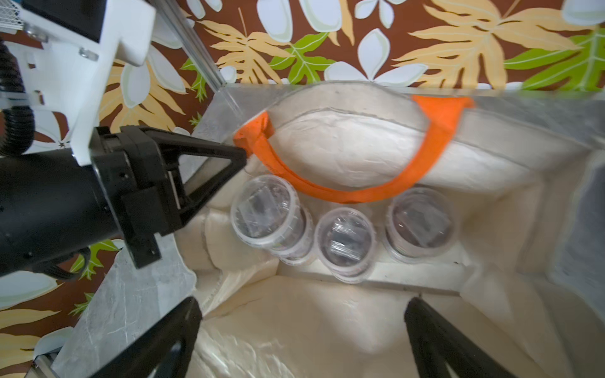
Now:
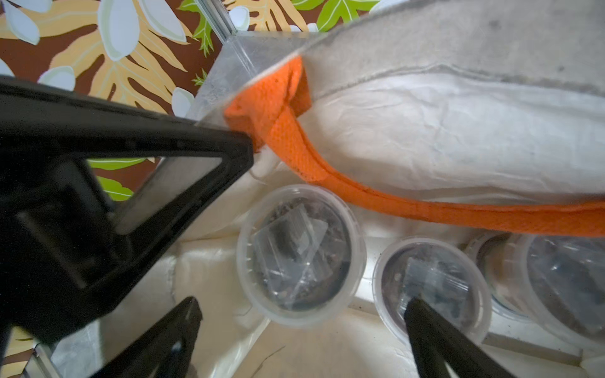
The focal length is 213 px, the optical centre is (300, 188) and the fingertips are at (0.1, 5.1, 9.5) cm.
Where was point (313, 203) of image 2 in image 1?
[273, 186]
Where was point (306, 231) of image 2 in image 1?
[270, 200]
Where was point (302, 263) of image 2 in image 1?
[267, 216]
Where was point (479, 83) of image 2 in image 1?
[343, 114]
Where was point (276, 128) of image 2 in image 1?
[258, 143]
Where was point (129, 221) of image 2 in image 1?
[188, 190]
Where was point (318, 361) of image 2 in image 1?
[287, 308]
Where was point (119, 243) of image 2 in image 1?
[186, 197]
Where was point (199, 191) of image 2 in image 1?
[221, 176]
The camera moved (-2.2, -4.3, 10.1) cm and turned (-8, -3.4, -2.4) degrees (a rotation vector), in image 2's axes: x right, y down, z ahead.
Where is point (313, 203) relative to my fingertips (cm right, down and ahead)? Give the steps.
Match in image 1: (273, 186)
Lens distortion: small
With the camera's turn undone = (273, 186) rotated by (8, 3.4, 2.4) degrees = (286, 155)
Disparity in y = 155 − 203 = -48 px
Pixels from centre = 155 − 188 = -33 px
Depth = (focal length × move down − pixels from centre × move ahead) / disparity = (213 × (-4.3) − (-33) × 10.1) / (-48) = (-915.9 − (-333.3)) / (-48) = -582.6 / (-48) = 12.1 cm
Right of the camera = (x − centre x) × depth / focal length = (313 − 300) × 12.1 / 213 = 0.7 cm
Down from the camera = (y − centre y) × depth / focal length = (203 − 188) × 12.1 / 213 = 0.9 cm
Offset = (right, down, depth) − fingertips = (0.7, 0.9, 12.1) − (0.1, 5.1, 9.5) = (0.6, -4.2, 2.6) cm
Would the fingertips close on that exact spot? no
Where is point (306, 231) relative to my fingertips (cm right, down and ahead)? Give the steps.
Match in image 1: (270, 200)
Lens distortion: small
With the camera's turn undone = (270, 200) rotated by (8, 3.4, 2.4) degrees = (283, 169)
Disparity in y = 169 − 231 = -62 px
Pixels from centre = 169 − 188 = -19 px
Depth = (focal length × move down − pixels from centre × move ahead) / disparity = (213 × (-4.3) − (-19) × 10.1) / (-62) = (-915.9 − (-191.9)) / (-62) = -724 / (-62) = 11.7 cm
Right of the camera ≈ 0.3 cm
Down from the camera ≈ 2.2 cm
Offset = (right, down, depth) − fingertips = (0.3, 2.2, 11.7) − (0.1, 5.1, 9.5) = (0.2, -2.9, 2.2) cm
Would the fingertips close on that exact spot? no
